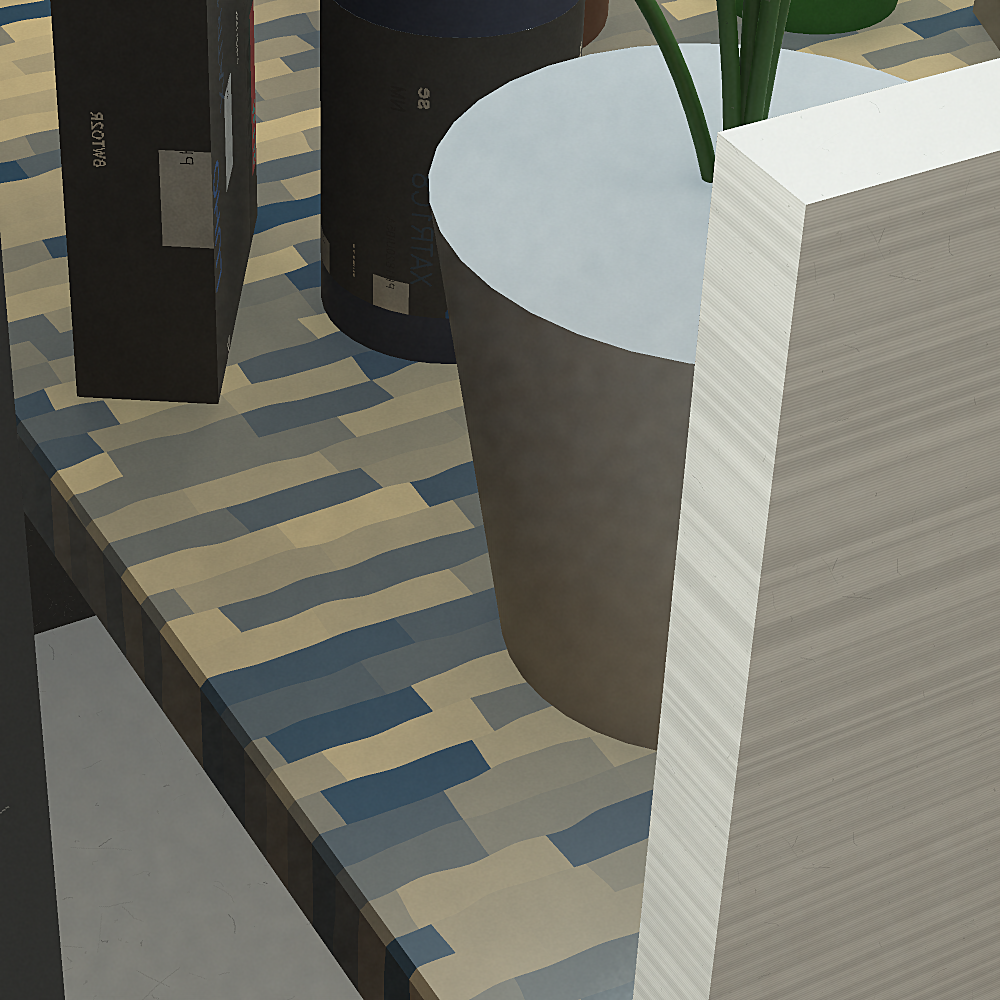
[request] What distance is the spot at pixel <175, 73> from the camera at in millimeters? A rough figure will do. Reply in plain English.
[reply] Approximately 675 mm.
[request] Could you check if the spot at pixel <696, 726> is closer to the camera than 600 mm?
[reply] Yes.
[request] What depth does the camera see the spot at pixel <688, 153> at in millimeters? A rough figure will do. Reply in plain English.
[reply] It's roughly 610 mm from the lens.
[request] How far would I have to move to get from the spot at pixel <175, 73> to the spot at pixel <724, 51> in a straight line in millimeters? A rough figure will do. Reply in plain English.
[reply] Around 162 mm, point to point.
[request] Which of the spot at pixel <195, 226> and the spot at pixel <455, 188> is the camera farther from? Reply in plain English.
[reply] The spot at pixel <195, 226>, by depth.
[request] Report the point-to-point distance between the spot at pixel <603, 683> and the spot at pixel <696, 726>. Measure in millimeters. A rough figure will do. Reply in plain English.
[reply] 216 mm
